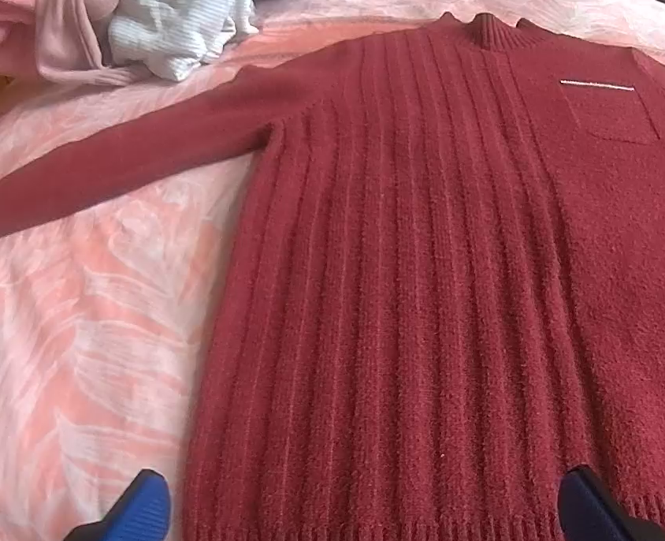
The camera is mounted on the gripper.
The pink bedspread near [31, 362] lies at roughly 0.31 metres from the camera.
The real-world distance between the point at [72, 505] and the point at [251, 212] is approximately 0.23 metres.
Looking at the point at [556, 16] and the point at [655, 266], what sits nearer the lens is the point at [655, 266].
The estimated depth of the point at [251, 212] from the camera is 0.34 metres.
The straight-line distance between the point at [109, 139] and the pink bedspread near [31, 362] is 0.27 metres.
